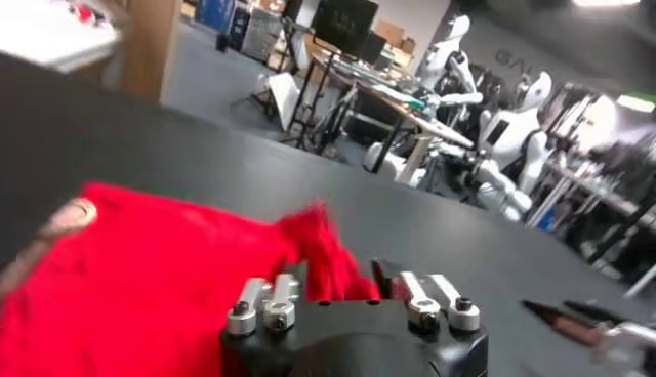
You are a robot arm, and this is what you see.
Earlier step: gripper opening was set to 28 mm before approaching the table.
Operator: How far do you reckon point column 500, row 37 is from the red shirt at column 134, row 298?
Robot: Just about 764.8 cm.
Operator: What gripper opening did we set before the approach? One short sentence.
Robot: The gripper opening was set to 28 mm.
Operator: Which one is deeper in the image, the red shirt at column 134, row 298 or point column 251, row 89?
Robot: The farther one is point column 251, row 89.
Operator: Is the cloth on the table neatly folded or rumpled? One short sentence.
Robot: It's rumpled, with part of it bunched up near the gripper.
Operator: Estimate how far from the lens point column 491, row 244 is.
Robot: Around 62.6 cm.
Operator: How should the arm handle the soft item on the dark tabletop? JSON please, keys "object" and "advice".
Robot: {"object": "red cloth", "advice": "pinch a single edge gently, lift slowly, and smooth it flat before folding"}
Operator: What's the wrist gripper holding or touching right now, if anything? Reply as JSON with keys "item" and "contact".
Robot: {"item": "red fabric", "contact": "appears to be at the gripper fingers, bunched up between them"}
